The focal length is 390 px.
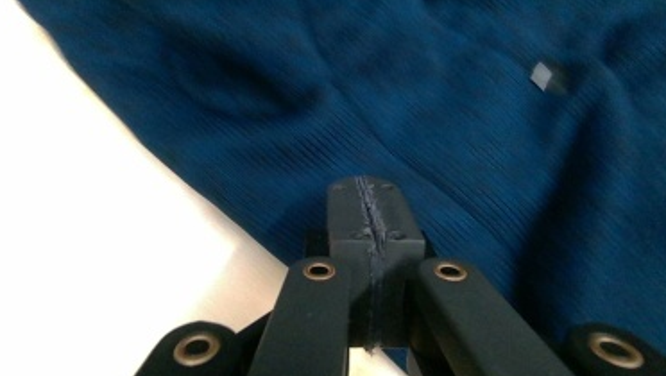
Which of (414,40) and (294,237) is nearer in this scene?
(294,237)

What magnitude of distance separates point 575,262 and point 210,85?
0.13 metres

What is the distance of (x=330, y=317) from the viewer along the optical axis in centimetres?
6.1

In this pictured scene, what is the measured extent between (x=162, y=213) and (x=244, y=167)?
1.67 inches

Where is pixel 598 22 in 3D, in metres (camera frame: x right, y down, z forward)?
(0.116, -0.072, 0.169)

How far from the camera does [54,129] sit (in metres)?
0.14

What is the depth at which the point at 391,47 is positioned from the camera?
15.0 centimetres

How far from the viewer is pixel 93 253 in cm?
13.0

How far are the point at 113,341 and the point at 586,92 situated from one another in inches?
7.58

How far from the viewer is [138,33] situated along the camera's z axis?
0.454ft

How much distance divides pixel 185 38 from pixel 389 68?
0.240 feet

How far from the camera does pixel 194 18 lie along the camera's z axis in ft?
0.45

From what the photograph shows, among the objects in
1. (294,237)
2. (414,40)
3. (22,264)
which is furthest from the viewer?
(414,40)

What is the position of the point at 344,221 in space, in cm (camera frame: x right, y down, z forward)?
(0.2, 0.7, 8.5)

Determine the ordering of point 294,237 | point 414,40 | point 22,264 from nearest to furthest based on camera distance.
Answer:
point 294,237 → point 22,264 → point 414,40

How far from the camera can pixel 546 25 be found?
0.548 feet

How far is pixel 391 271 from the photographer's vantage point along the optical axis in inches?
3.08

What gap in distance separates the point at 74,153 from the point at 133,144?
0.071 feet

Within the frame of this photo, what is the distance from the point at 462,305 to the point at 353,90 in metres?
0.09

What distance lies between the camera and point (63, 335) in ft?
0.40

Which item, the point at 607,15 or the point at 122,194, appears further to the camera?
the point at 607,15

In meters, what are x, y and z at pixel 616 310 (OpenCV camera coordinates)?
(0.083, 0.036, 0.115)

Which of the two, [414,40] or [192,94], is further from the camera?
[414,40]
